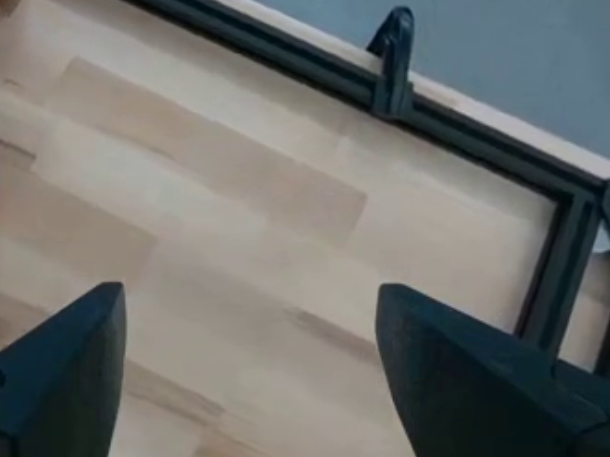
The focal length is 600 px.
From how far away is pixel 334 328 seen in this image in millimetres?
382

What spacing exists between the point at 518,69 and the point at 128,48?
1.181 meters

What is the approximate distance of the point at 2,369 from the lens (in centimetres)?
6.7

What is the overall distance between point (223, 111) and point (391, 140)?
0.114m

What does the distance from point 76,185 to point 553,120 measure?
4.045 ft

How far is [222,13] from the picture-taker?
397 mm

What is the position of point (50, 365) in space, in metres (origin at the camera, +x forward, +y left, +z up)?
(0.069, 0.030, -0.017)

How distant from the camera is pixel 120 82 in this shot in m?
0.390

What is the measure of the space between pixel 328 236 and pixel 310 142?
0.064m

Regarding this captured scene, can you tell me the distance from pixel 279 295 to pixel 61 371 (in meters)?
0.314

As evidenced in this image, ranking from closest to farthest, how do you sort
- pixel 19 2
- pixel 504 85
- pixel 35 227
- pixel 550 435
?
pixel 550 435 → pixel 35 227 → pixel 19 2 → pixel 504 85

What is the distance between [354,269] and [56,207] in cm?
19.5

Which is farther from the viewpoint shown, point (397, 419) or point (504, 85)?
point (504, 85)

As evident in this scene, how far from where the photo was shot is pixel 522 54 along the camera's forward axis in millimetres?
1406

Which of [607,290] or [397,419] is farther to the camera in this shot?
[607,290]

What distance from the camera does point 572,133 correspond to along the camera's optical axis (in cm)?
138.1

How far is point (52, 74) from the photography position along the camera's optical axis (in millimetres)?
382

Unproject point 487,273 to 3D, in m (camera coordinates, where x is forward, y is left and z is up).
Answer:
(0.407, -0.114, -0.029)

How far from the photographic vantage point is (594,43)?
1.449 metres

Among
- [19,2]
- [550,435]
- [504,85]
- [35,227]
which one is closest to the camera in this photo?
[550,435]

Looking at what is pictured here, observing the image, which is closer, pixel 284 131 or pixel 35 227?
pixel 35 227

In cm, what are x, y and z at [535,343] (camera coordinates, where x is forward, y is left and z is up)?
(38.7, -13.6, -6.9)

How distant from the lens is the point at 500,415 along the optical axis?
77mm
